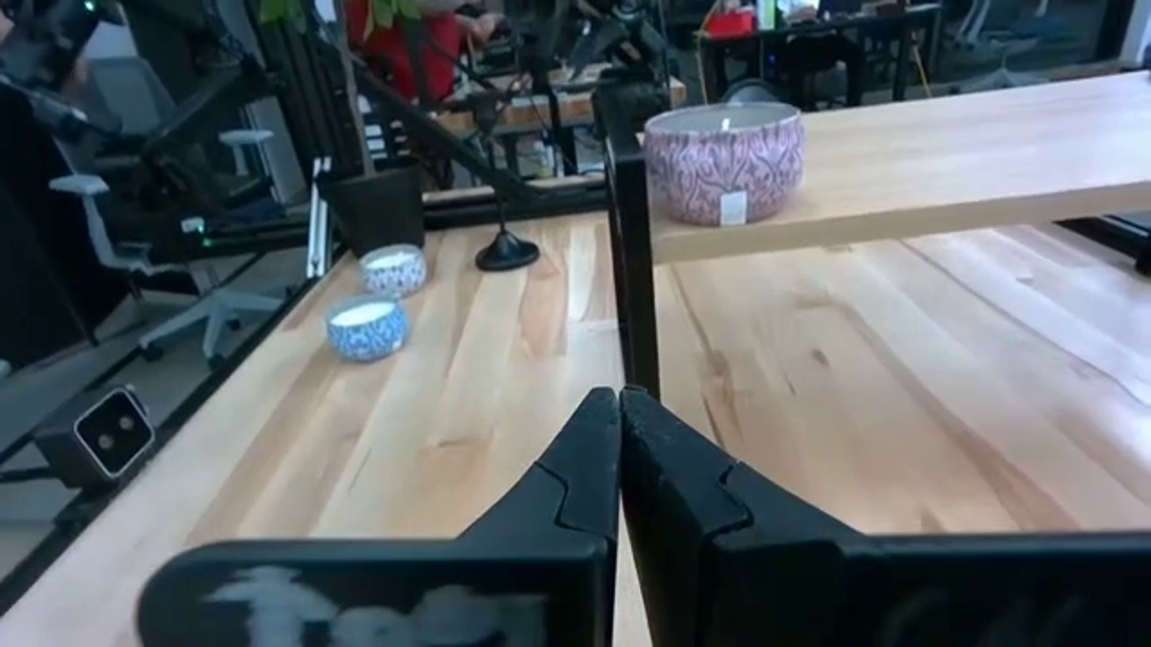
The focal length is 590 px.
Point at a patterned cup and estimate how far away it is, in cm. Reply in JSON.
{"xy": [722, 150], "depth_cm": 20.4}
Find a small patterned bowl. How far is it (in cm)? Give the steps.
Pixel: (365, 320)
Edge pixels: (328, 327), (407, 327)
Size in the image = 407 - 328 = 79 px
Real size ≈ 6.0 cm
Depth = focal length · real size / size in the image = 590 · 6.0 / 79 = 44.8 cm
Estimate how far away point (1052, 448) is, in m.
0.297
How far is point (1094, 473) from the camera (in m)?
0.279
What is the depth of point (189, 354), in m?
2.375
